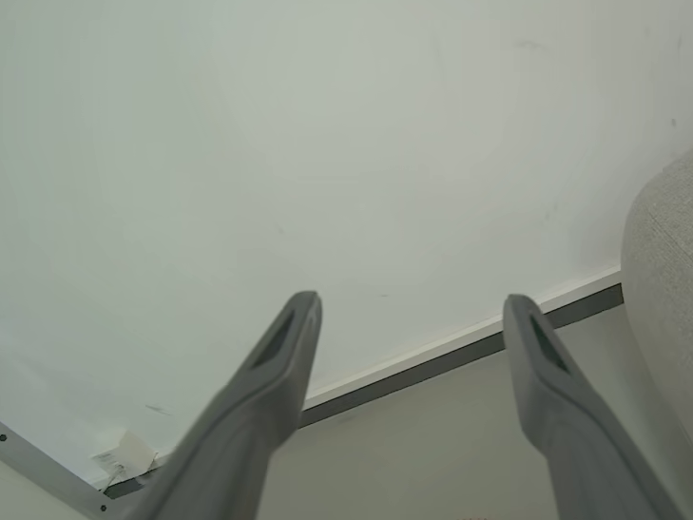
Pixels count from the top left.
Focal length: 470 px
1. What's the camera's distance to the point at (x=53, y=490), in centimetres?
87.6 cm
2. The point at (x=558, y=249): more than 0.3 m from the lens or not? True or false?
true
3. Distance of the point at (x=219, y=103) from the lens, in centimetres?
64.6 cm
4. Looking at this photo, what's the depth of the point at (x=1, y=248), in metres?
0.822 m
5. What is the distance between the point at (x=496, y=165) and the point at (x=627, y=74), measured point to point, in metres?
0.198 m
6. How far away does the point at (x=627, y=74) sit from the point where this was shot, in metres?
0.542 m
